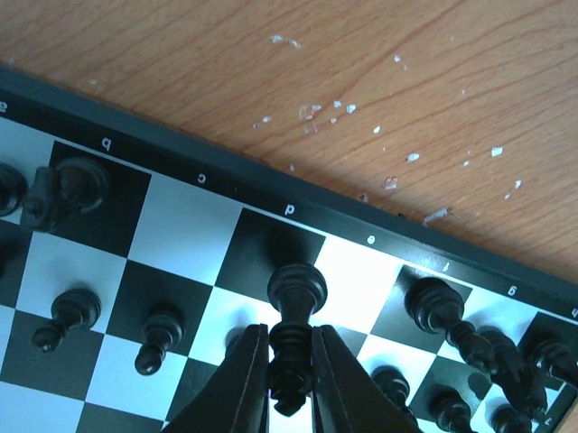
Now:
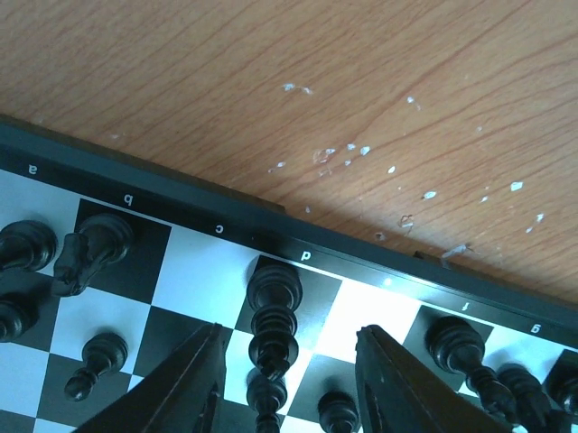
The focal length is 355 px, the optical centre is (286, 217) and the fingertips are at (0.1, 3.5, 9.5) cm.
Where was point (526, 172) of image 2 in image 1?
[506, 138]
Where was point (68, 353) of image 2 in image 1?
[36, 310]
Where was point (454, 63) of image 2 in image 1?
[441, 24]
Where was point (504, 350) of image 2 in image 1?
[482, 312]
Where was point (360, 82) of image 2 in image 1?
[348, 38]
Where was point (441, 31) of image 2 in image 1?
out of view
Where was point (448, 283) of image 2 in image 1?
[430, 242]
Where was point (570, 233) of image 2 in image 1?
[545, 200]
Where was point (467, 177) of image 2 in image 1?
[450, 140]
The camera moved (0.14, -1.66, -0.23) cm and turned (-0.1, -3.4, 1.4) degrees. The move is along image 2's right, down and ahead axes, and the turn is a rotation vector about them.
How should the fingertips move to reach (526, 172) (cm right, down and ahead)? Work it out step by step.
Same point in image 1: (506, 138)
Lens distortion: small
Corrected for the turn = (506, 138) rotated by (0.1, 3.4, -1.4) degrees = (534, 128)
Disparity in y = 128 − 172 = -44 px
Pixels from centre = 128 − 217 = -89 px
Depth = (focal length × move down − pixels from centre × move ahead) ÷ disparity = (355 × (-1.66) − (-89) × (-0.23)) ÷ (-44) = (-589.3 − 20.47) ÷ (-44) = -609.77 ÷ (-44) = 13.9 cm
Right of the camera = (x − centre x) × depth ÷ focal length = (526 − 286) × 13.9 ÷ 355 = 9.4 cm
Down from the camera = (y − centre y) × depth ÷ focal length = (172 − 217) × 13.9 ÷ 355 = -1.8 cm
From the fingertips = (right, down, depth) − fingertips = (9.4, -1.8, 13.9) − (0.1, 3.5, 9.5) = (9.3, -5.3, 4.4) cm
Would closing now pinch that exact spot? no
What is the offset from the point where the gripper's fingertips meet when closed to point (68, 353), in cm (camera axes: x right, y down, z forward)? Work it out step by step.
Same point in image 1: (36, 310)
Lens distortion: small
Corrected for the turn = (36, 310) rotated by (0.1, 3.4, -1.4) degrees = (69, 311)
Disparity in y = 311 − 353 = -42 px
Pixels from centre = 311 − 217 = 94 px
Depth = (focal length × move down − pixels from centre × move ahead) ÷ disparity = (355 × (-1.66) − 94 × (-0.23)) ÷ (-42) = (-589.3 − (-21.62)) ÷ (-42) = -567.68 ÷ (-42) = 13.5 cm
Right of the camera ≈ -8.4 cm
Down from the camera ≈ 5.3 cm
From the fingertips = (right, down, depth) − fingertips = (-8.4, 5.3, 13.5) − (0.1, 3.5, 9.5) = (-8.5, 1.8, 4.0) cm
Would closing now pinch that exact spot? no
